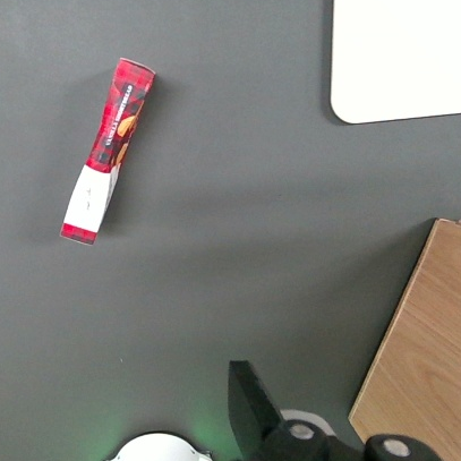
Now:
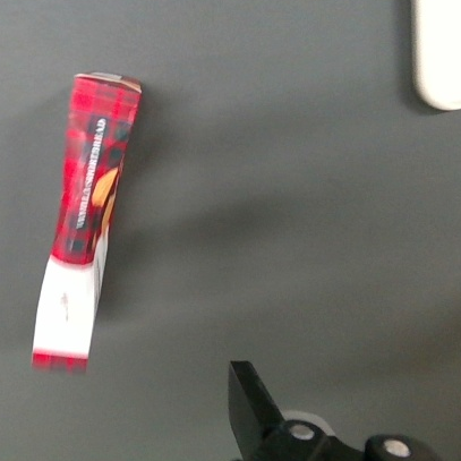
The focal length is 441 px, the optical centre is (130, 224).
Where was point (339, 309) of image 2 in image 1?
[267, 251]
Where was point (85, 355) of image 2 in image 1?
[95, 233]
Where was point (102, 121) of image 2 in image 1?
[130, 86]
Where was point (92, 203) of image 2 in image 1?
[117, 133]
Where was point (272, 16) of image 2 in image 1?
[243, 45]
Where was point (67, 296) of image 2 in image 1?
[91, 190]
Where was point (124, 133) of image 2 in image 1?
[141, 95]
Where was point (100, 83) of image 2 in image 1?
[132, 65]
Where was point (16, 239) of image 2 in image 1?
[57, 165]
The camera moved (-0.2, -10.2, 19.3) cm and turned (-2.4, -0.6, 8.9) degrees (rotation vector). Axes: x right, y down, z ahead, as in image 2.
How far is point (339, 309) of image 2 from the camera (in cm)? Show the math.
Same point in image 1: (267, 251)
Lens distortion: small
Corrected for the turn = (267, 251) rotated by (2.4, 0.6, -8.9) degrees = (273, 211)
Parallax in y = 211 − 309 = -98 px
Pixels from centre = 211 − 224 = -13 px
Depth = (focal length × move down − pixels from centre × move ahead) / parallax = (441 × (-10.2) − (-13) × 19.3) / (-98) = (-4498.2 − (-250.9)) / (-98) = -4247.3 / (-98) = 43.3 cm
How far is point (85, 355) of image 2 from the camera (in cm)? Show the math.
Same point in image 1: (95, 233)
Lens distortion: small
Corrected for the turn = (95, 233) rotated by (2.4, 0.6, -8.9) degrees = (100, 220)
Parallax in y = 220 − 355 = -135 px
Pixels from centre = 220 − 224 = -4 px
Depth = (focal length × move down − pixels from centre × move ahead) / parallax = (441 × (-10.2) − (-4) × 19.3) / (-135) = (-4498.2 − (-77.2)) / (-135) = -4421 / (-135) = 32.7 cm
